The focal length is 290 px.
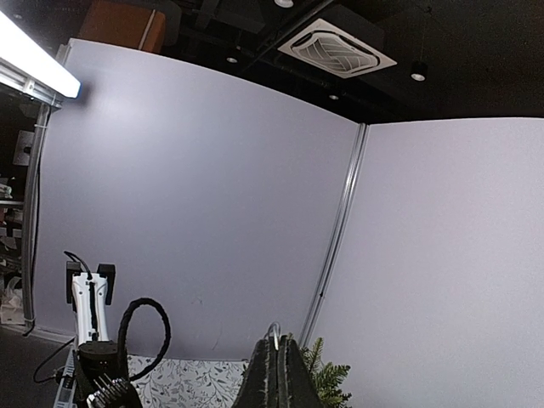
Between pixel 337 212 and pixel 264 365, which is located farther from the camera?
pixel 337 212

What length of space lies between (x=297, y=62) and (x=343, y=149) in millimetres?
3008

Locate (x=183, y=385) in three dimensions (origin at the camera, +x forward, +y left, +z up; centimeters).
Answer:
(72.0, 27.0, -54.6)

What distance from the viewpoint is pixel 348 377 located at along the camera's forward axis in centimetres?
82.9

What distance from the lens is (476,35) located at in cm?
212.8

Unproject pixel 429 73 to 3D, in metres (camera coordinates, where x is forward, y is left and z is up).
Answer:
(3.202, -2.071, 1.709)

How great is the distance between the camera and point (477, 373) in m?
0.46

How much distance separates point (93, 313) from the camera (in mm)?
358

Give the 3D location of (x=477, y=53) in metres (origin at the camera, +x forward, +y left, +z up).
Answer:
(2.369, -2.262, 1.657)

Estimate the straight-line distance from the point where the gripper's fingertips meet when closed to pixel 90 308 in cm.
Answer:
40.1

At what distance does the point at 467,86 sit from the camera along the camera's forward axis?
10.221 feet

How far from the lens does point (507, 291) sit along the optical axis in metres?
0.46

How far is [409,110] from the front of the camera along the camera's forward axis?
164.09 inches

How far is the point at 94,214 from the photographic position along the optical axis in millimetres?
744

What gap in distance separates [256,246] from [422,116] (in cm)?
429.9

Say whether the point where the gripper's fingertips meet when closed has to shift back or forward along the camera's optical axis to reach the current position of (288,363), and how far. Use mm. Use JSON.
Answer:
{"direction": "back", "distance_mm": 19}

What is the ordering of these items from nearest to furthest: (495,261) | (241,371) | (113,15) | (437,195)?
1. (495,261)
2. (437,195)
3. (241,371)
4. (113,15)

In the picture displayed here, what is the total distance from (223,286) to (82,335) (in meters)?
0.62

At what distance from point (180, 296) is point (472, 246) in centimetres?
85.5

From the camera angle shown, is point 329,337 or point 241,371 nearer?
point 241,371

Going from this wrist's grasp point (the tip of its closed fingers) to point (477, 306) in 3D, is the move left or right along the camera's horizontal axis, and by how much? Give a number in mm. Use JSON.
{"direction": "right", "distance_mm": 463}

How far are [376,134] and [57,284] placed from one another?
118.4 centimetres

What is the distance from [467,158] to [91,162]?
3.350 feet

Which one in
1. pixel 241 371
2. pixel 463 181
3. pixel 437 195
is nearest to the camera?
pixel 463 181

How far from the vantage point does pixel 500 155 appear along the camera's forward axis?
1.732 ft

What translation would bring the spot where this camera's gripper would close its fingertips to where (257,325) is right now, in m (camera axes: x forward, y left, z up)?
(0.908, 0.061, -0.402)

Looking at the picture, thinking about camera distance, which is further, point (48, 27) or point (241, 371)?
point (48, 27)
